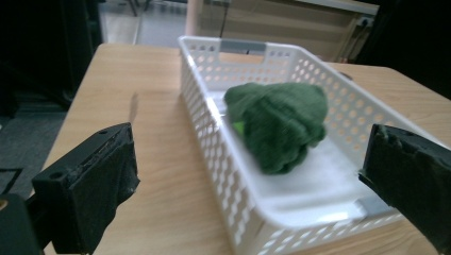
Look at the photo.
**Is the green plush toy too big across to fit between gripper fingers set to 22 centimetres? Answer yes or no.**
No.

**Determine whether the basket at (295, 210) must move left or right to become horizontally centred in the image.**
Left.

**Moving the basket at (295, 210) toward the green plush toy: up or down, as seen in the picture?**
Up.

